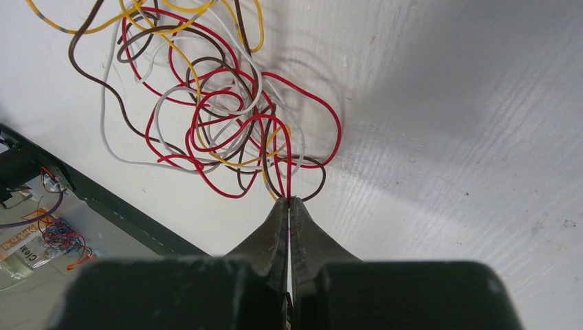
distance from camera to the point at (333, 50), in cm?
about 13.7 centimeters
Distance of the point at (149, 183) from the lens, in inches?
about 13.6 inches
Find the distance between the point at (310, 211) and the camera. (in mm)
about 218 millimeters
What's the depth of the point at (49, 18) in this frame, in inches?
about 9.6 inches
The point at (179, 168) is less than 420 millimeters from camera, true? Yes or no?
yes
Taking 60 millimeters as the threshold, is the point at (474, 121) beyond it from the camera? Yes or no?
yes
